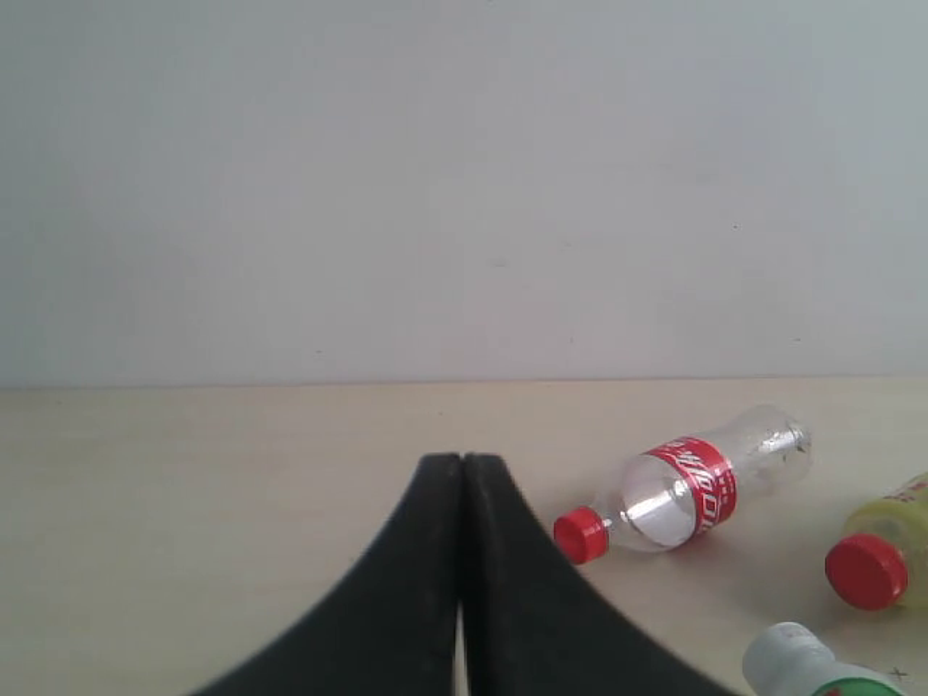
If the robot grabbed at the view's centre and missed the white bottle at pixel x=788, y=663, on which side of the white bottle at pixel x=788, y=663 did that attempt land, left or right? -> left
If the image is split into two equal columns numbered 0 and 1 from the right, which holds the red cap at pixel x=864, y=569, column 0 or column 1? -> column 0
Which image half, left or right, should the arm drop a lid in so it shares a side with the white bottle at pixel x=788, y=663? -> right
